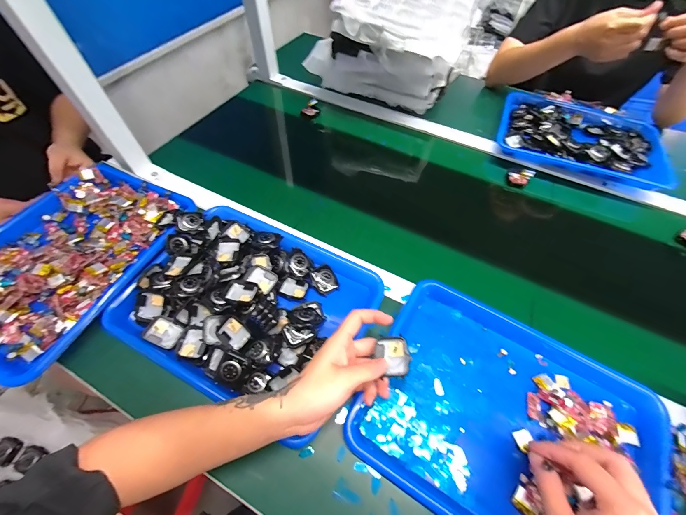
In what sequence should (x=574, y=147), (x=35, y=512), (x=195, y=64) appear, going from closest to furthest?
1. (x=35, y=512)
2. (x=574, y=147)
3. (x=195, y=64)

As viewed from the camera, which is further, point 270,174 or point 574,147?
point 270,174

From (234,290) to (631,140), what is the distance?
0.849 m

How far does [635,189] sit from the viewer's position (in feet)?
1.876

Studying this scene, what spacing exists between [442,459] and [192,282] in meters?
0.396

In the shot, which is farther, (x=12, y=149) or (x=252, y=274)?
(x=12, y=149)

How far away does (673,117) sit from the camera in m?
0.653

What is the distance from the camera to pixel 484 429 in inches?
13.83

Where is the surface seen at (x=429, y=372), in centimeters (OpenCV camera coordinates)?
(11.5, 15.3, 38.4)

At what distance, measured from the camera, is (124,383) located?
0.439 meters

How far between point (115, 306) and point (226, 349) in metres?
0.180

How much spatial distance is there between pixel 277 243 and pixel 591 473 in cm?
42.6

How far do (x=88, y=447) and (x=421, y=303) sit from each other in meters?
0.417

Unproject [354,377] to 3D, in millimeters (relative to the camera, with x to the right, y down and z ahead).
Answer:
(11, 121, 290)

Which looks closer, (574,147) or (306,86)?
(574,147)

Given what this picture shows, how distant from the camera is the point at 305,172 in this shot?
1029 mm

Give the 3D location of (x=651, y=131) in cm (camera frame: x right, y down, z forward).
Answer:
(66.3, -27.1, 62.1)

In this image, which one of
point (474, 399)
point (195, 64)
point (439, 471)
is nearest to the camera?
point (439, 471)

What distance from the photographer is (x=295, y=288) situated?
443mm

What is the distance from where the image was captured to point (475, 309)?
0.430 metres

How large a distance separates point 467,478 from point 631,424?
22.0 centimetres

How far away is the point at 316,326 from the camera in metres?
0.395

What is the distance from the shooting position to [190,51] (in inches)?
46.06
